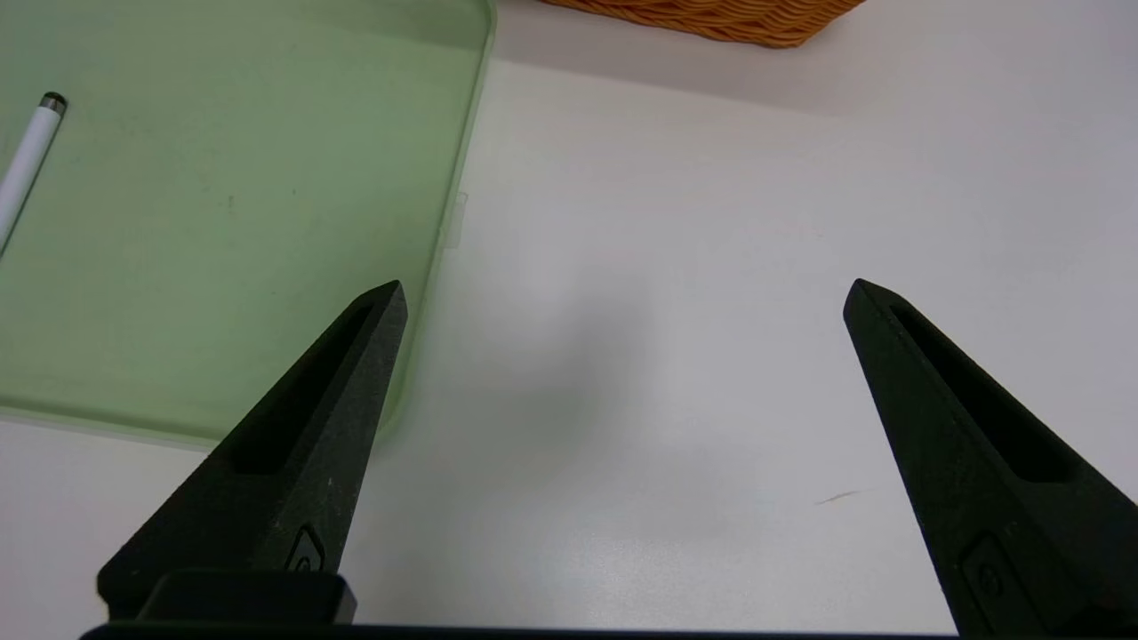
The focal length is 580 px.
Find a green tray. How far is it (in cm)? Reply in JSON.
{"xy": [246, 188], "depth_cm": 28.3}
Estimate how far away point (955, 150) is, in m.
0.33
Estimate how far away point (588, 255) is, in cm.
28.8
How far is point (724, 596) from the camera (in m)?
0.24
